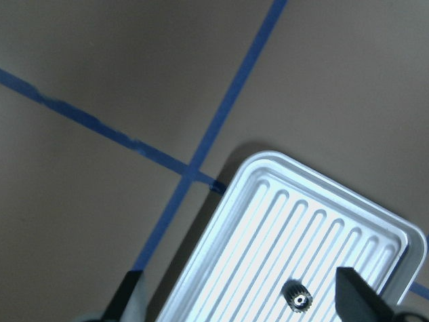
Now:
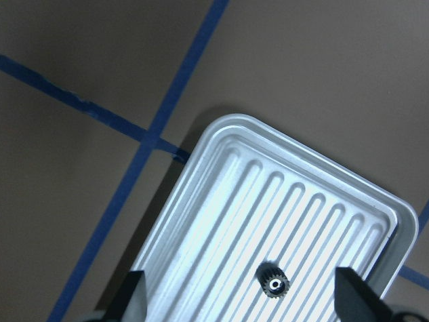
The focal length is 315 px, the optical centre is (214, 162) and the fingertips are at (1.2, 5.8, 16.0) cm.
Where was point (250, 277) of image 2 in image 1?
[276, 293]
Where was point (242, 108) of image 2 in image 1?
[272, 145]
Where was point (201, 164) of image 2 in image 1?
[235, 194]
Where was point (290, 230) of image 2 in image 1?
[313, 252]
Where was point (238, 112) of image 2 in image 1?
[269, 149]
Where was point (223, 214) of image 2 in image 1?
[254, 238]
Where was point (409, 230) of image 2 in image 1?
[419, 250]
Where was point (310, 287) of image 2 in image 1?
[329, 303]
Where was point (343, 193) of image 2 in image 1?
[360, 218]
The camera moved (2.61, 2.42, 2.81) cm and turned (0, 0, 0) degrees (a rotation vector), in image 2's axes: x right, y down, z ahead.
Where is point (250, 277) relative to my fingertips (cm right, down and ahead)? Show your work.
Same point in image 1: (276, 293)
Lens distortion: small
Corrected for the turn = (276, 293) rotated by (0, 0, 0) degrees = (276, 293)
Shift in x = 276 - 250 = 26 px
Pixels from centre = 276 - 214 = 62 px
Depth = (focal length × move right - pixels from centre × move ahead) / shift = (315 × 2.61 - 62 × 2.81) / 26 = (822.15 - 174.22) / 26 = 647.93 / 26 = 24.9 cm
Right of the camera = (x - centre x) × depth / focal length = (250 - 214) × 24.9 / 315 = 2.8 cm
Down from the camera = (y - centre y) × depth / focal length = (277 - 162) × 24.9 / 315 = 9.1 cm
From the fingertips = (right, down, depth) - fingertips = (2.8, 9.1, 24.9) - (1.2, 5.8, 16.0) = (1.6, 3.3, 8.9) cm
Between the fingers? no
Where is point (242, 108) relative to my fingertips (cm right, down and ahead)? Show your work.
Same point in image 1: (272, 145)
Lens distortion: small
Corrected for the turn = (272, 145) rotated by (0, 0, 0) degrees = (272, 145)
Shift in y = 145 - 108 = 37 px
Pixels from centre = 145 - 162 = -17 px
Depth = (focal length × move down - pixels from centre × move ahead) / shift = (315 × 2.42 - (-17) × 2.81) / 37 = (762.3 - (-47.77)) / 37 = 810.07 / 37 = 21.9 cm
Right of the camera = (x - centre x) × depth / focal length = (242 - 214) × 21.9 / 315 = 1.9 cm
Down from the camera = (y - centre y) × depth / focal length = (108 - 162) × 21.9 / 315 = -3.8 cm
From the fingertips = (right, down, depth) - fingertips = (1.9, -3.8, 21.9) - (1.2, 5.8, 16.0) = (0.7, -9.6, 5.9) cm
Between the fingers? no
